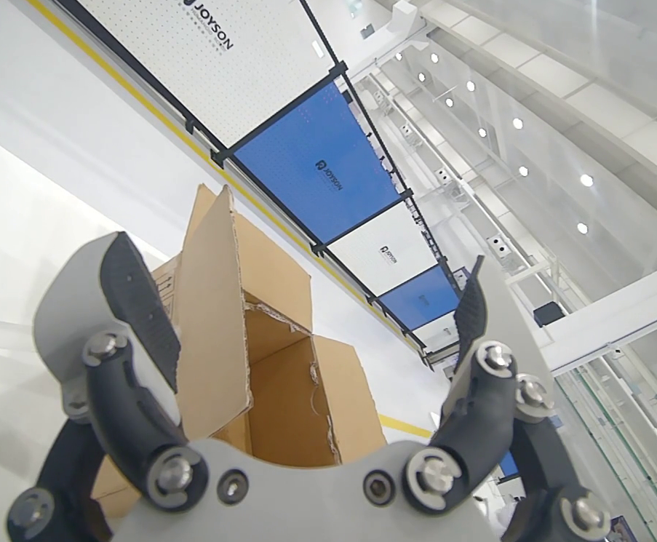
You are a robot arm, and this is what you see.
1. Find the distance between the box @ <276, 366> and the camera.
A) 6 centimetres
B) 64 centimetres
C) 29 centimetres
D) 13 centimetres
B
2. Please identify which of point <514, 260> and point <301, 62> is nearest the camera.
A) point <514, 260>
B) point <301, 62>
B
3. Can you tell how far point <543, 185> is from the camera?
A) 4836 centimetres
B) 1288 centimetres
C) 665 centimetres
D) 2496 centimetres
C
4. How far is point <458, 33> from me, looking through this camera?
A) 607 centimetres
B) 293 centimetres
C) 422 centimetres
A
5. Tell me: point <353, 118> or point <558, 345>, which is nearer the camera?
A) point <558, 345>
B) point <353, 118>
B
